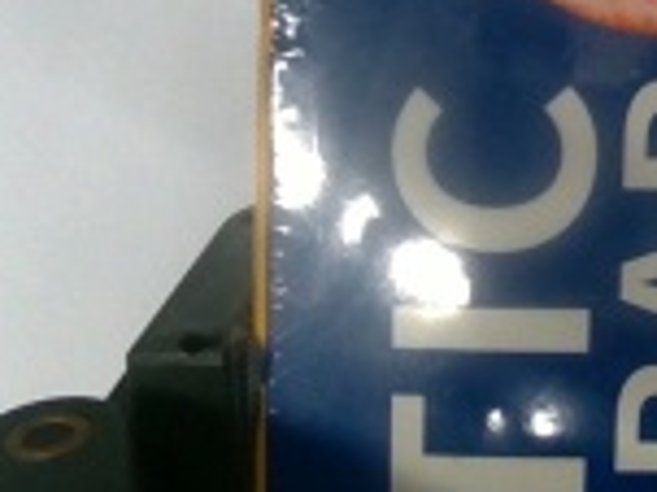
Query: How far does the camera sit from pixel <250, 476>?
[A] 155 mm [B] 644 mm [C] 316 mm [D] 76 mm
Result: D
Query: How far into the scene is pixel <341, 145>, counting from the camera?
[A] 73 mm [B] 125 mm [C] 365 mm [D] 213 mm
Result: A
Query: distance from camera to pixel <80, 141>?
[A] 218 mm [B] 380 mm
Result: A
Query: Determine whether pixel <128, 80> is positioned farther from the camera than pixel <337, 89>.
[A] Yes [B] No
Result: A
Query: Which is closer: pixel <50, 376>, pixel <406, 10>?
[A] pixel <50, 376> [B] pixel <406, 10>
Result: B
Query: How distant is pixel <250, 476> from pixel <337, 89>?
[A] 31 mm [B] 49 mm
Result: A
